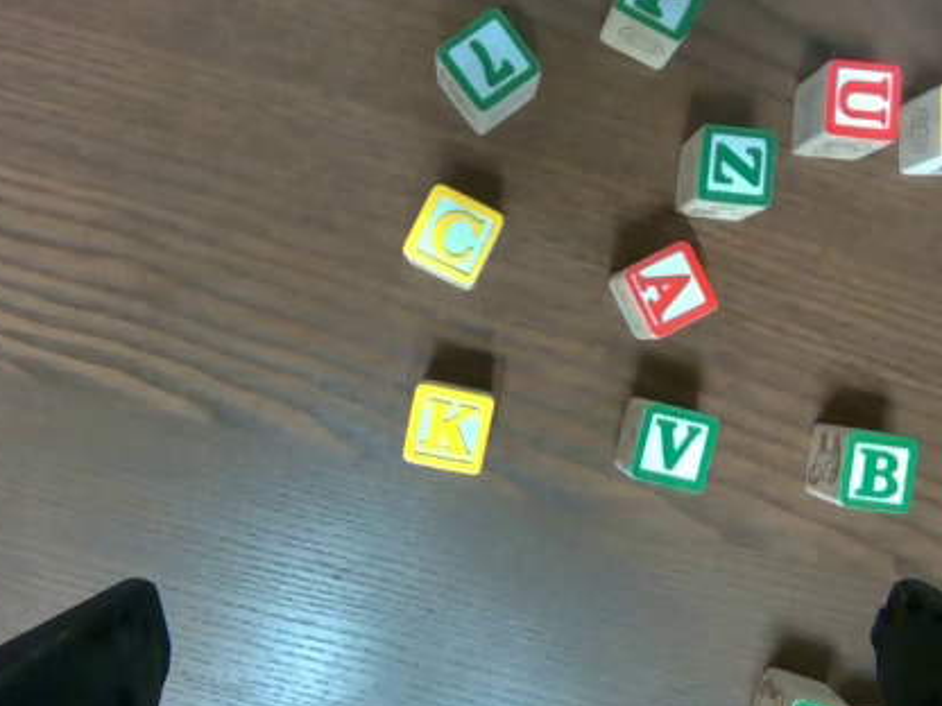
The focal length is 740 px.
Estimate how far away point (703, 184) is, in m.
0.283
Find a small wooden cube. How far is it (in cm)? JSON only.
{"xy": [487, 66], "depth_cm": 27.6}
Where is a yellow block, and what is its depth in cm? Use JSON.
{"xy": [456, 227], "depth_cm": 27.6}
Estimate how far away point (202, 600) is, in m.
0.302
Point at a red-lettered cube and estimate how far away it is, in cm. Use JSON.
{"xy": [850, 96], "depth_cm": 28.6}
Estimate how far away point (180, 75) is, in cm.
29.7
